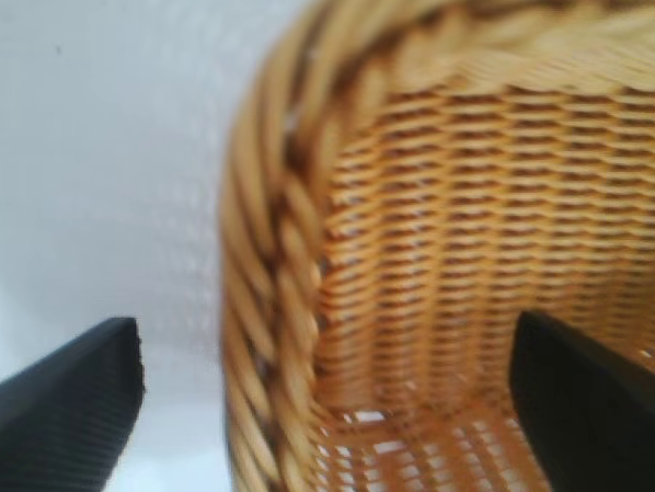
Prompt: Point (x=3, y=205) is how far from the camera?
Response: Roughly 0.157 m

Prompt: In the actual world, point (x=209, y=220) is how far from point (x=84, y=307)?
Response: Roughly 0.047 m

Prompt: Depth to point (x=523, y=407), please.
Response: Roughly 0.121 m

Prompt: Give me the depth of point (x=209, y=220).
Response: Roughly 0.178 m

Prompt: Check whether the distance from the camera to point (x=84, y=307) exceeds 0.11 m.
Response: Yep

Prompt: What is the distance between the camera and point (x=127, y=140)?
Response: Roughly 0.160 m

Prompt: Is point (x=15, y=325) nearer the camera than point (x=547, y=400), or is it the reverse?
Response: Point (x=547, y=400)

